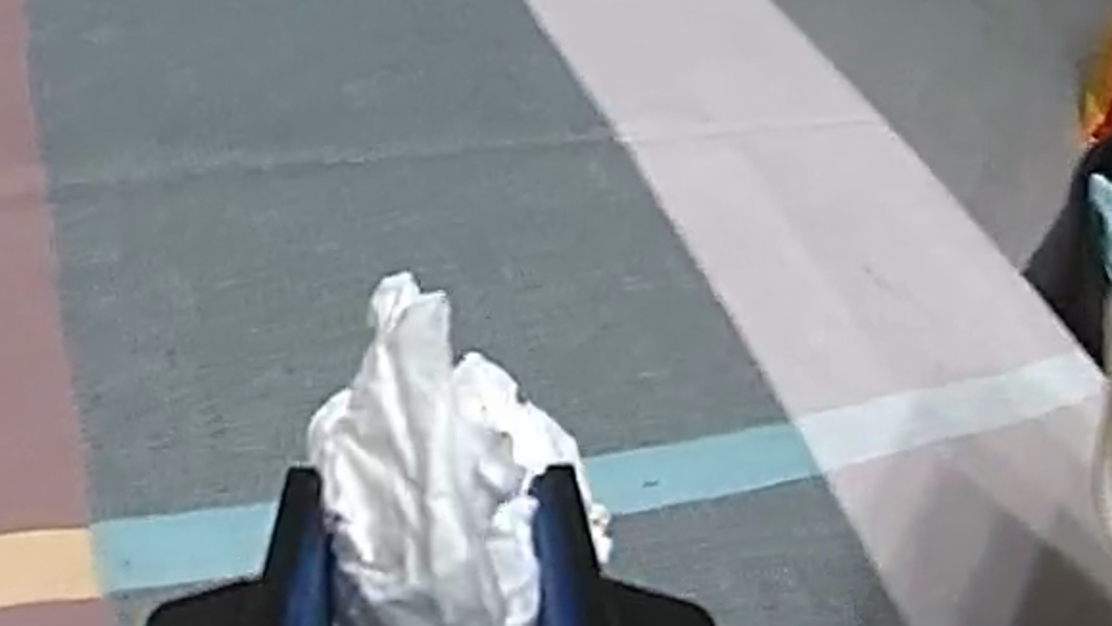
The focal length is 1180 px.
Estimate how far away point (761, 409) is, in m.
0.259
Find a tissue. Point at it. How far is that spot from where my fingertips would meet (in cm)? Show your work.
Where the fingertips would meet: at (421, 518), depth ≈ 13.1 cm
Tissue: at (431, 452), depth ≈ 11.7 cm
Ahead = object depth - fingertip depth = 11.7 - 13.1 = -1.4 cm
Right of the fingertips ≈ 0.1 cm
Down from the fingertips ≈ -1.1 cm
Total distance = √(ahead² + right² + down²) = √((-1.4)² + 0.1² + (-1.1)²) = 1.8 cm
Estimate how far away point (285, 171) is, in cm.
28.8
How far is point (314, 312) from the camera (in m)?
0.257
